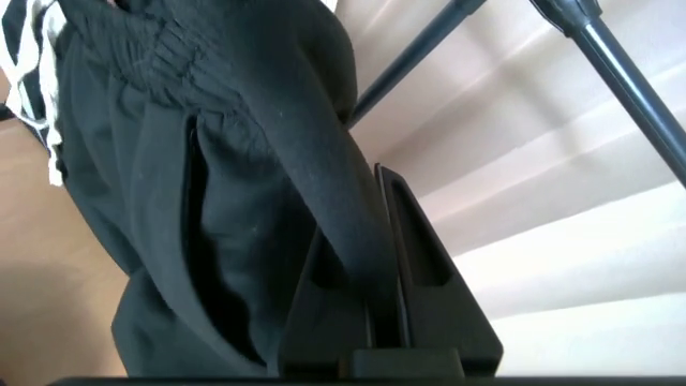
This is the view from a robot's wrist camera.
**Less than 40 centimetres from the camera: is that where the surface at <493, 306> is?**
No.

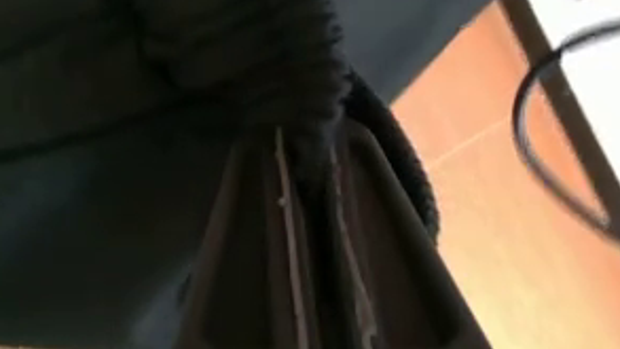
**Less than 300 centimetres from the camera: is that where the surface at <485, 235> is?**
Yes.

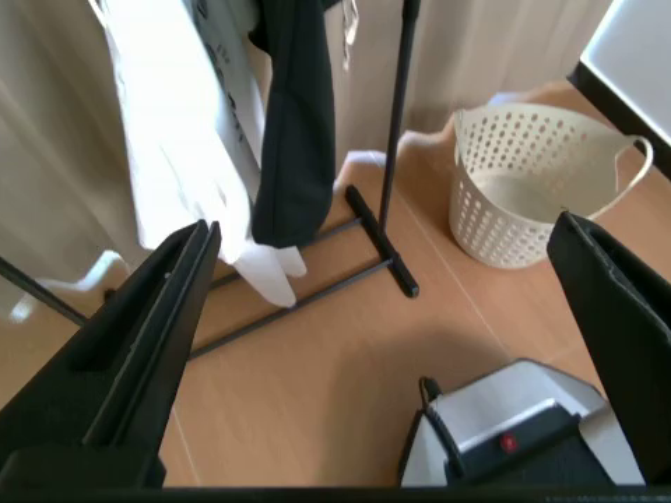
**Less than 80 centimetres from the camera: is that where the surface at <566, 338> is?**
No.

